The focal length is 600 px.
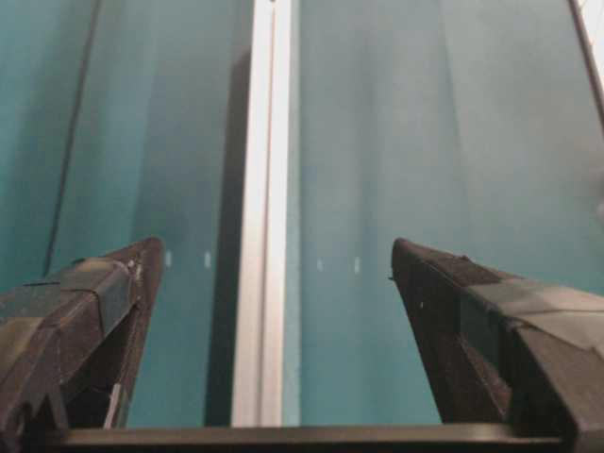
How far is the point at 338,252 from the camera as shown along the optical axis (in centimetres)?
48.7

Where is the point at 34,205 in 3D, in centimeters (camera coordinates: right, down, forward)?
(-20.7, -1.4, 48.4)

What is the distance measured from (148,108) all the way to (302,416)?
0.29 m

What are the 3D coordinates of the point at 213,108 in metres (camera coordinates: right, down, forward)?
(-0.069, -0.102, 0.535)

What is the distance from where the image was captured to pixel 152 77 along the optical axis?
21.52 inches

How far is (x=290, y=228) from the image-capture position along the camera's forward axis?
48.3cm

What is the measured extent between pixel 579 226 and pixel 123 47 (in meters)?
0.44

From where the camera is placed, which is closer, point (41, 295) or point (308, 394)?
point (41, 295)

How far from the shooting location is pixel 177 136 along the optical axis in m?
0.52

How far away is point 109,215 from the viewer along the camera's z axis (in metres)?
0.48

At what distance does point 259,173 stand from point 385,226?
0.12 meters

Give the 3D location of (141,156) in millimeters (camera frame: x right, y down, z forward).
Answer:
(-127, -56, 509)

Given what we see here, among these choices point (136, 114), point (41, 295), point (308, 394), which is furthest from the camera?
point (136, 114)

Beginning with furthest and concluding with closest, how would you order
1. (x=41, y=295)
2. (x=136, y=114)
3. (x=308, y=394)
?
(x=136, y=114) → (x=308, y=394) → (x=41, y=295)

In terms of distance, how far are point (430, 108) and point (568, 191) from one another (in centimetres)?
14.2

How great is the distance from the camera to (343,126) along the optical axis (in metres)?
0.54

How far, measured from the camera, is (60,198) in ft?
1.60

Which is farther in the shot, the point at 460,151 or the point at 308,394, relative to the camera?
the point at 460,151

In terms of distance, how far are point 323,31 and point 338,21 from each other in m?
0.02

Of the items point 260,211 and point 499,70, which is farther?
point 499,70

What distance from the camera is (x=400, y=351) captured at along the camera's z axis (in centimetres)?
45.5

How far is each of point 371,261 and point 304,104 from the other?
16.4 cm

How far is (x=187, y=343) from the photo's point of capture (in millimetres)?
445
